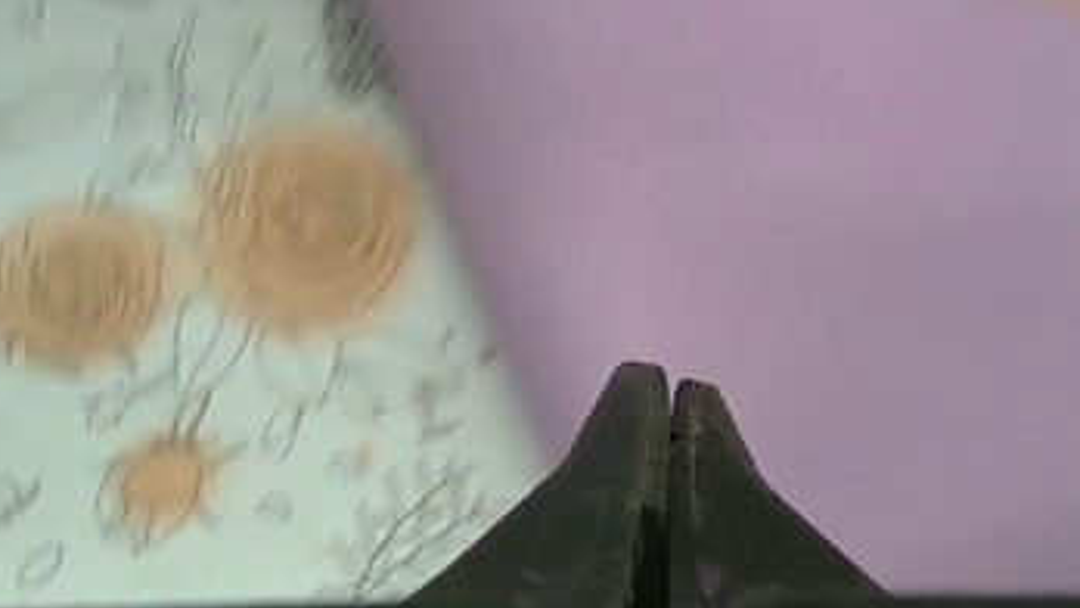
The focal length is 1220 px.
distance from camera to the flower @ 308,209 ... 231 mm
required jaw opening for the flower @ 308,209 ... 39 mm
